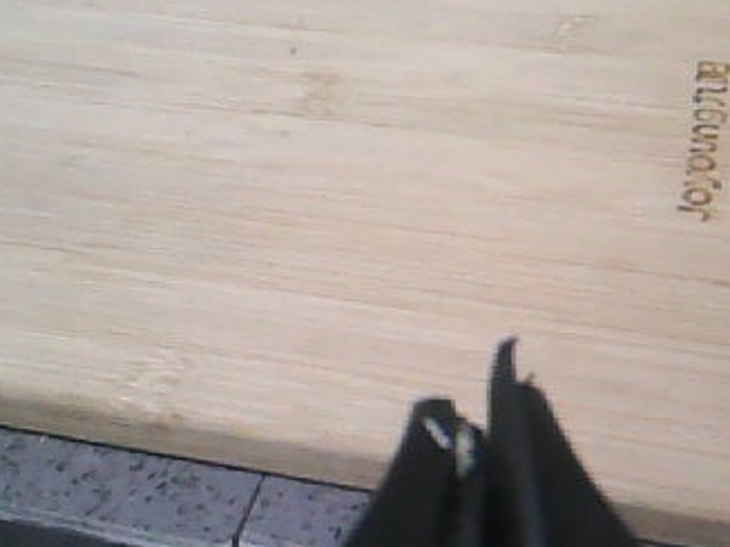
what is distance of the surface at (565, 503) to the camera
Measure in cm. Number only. 9.0
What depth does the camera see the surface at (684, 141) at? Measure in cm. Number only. 30.4
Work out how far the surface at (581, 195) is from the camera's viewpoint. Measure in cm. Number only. 29.4
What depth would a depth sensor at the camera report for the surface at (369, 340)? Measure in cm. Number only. 27.0
